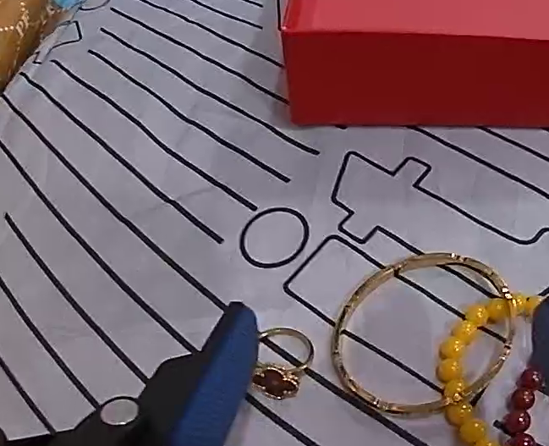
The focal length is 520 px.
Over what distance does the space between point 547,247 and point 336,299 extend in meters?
0.081

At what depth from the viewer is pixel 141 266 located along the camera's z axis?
192mm

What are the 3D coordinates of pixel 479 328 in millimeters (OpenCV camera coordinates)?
(66, 36, 161)

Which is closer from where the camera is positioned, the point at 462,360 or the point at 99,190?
the point at 462,360

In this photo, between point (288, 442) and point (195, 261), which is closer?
point (288, 442)

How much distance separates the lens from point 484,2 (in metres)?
0.278

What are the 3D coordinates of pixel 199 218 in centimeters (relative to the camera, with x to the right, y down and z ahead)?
(-3.0, -0.1, 20.3)

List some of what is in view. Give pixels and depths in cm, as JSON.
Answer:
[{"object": "red box", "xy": [527, 82], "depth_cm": 18.8}]

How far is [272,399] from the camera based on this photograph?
158mm

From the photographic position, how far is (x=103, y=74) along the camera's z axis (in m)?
0.267

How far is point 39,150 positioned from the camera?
0.776 ft

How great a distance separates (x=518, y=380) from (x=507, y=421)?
0.052ft

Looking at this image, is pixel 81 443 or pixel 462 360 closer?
pixel 81 443

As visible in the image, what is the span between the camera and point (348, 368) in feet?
0.527

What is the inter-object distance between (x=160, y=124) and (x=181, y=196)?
0.155 ft

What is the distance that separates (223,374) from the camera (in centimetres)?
9.7

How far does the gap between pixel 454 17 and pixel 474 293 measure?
178 millimetres

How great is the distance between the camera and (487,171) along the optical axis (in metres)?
0.199
